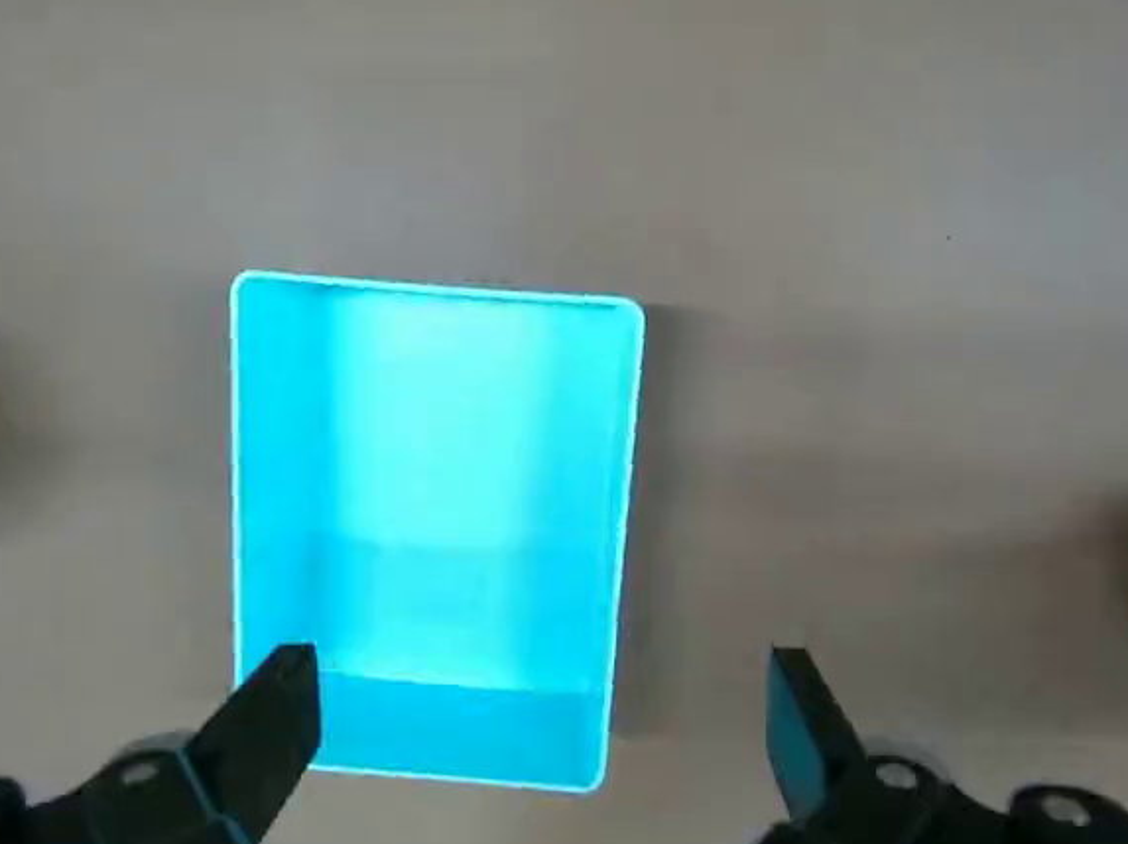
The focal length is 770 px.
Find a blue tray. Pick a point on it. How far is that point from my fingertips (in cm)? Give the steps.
Where the fingertips would meet: pixel (547, 659), depth ≈ 15.6 cm
Blue tray: pixel (434, 435), depth ≈ 56.0 cm
Ahead = object depth - fingertip depth = 56.0 - 15.6 = 40.4 cm
Right of the fingertips ≈ -10.4 cm
Down from the fingertips ≈ -3.3 cm
Total distance = √(ahead² + right² + down²) = √(40.4² + (-10.4)² + (-3.3)²) = 41.8 cm
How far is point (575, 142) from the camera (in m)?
0.523
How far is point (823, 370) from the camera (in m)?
0.548
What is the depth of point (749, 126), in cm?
51.9
